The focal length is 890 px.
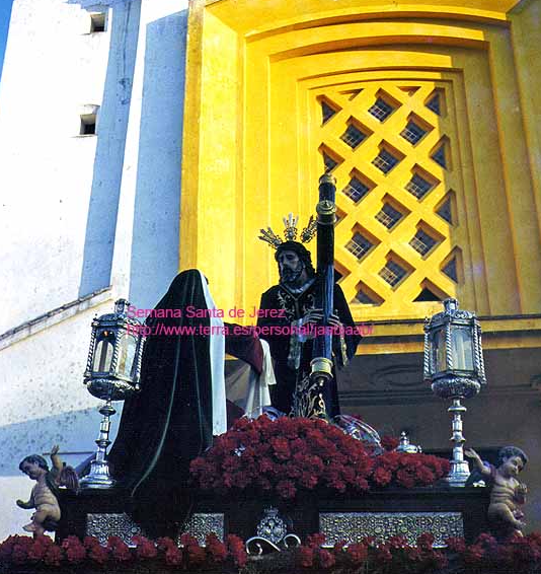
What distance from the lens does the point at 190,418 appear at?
5823 mm

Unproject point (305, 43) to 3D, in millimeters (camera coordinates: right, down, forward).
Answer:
(401, -2795, 10220)

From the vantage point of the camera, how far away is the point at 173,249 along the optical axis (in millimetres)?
8925

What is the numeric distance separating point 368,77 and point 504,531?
20.7 ft

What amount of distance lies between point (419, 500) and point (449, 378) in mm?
933

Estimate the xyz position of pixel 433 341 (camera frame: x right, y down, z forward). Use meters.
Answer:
(1.12, 0.37, 6.15)

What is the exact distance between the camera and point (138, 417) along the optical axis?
597cm

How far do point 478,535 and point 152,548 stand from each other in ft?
6.15

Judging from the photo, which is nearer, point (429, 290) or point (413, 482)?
point (413, 482)

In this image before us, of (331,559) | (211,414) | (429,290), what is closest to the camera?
(331,559)

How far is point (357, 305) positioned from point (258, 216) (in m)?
1.42

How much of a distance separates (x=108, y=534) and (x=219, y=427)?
3.31 ft

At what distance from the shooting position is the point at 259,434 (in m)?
5.60

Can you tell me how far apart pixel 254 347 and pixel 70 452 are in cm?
250

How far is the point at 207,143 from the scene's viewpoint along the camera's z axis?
9328 millimetres

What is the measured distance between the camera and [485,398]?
28.9 ft

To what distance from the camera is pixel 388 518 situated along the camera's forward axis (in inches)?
207

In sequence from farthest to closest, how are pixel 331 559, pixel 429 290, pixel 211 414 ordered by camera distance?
1. pixel 429 290
2. pixel 211 414
3. pixel 331 559

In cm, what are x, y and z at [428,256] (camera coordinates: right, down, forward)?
(162, -32, 918)

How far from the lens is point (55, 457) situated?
556cm

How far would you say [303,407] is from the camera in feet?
20.7

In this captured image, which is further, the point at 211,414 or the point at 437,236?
the point at 437,236
